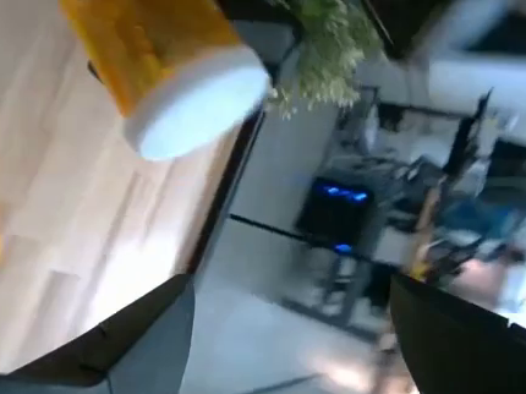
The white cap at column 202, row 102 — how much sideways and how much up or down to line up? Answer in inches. Left by 1.0 inches; up by 1.9 inches
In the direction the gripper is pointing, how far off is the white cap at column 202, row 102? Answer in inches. 0.5 inches
